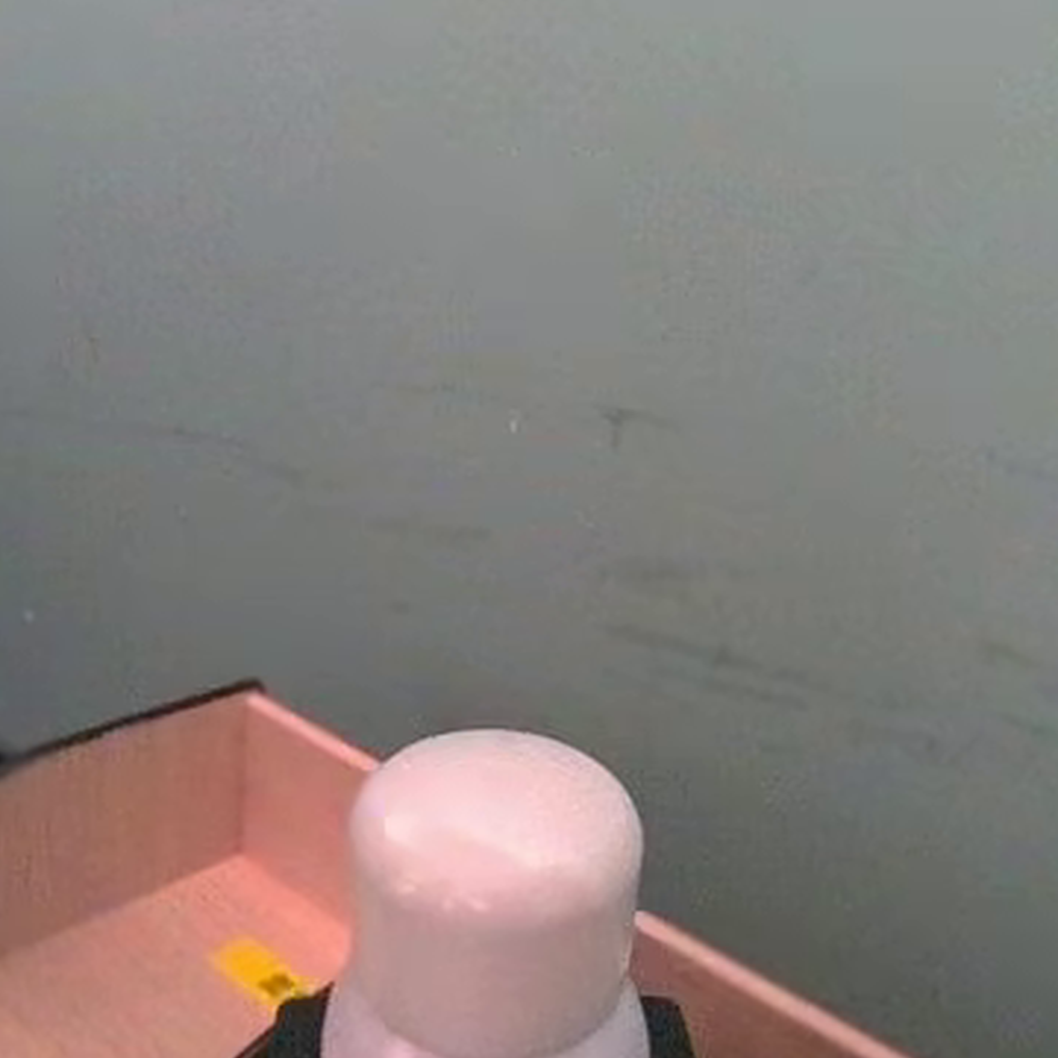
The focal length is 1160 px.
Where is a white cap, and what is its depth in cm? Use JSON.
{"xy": [495, 836], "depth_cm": 12.3}
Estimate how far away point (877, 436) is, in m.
0.276
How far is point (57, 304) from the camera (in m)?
0.441
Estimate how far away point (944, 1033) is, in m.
0.313
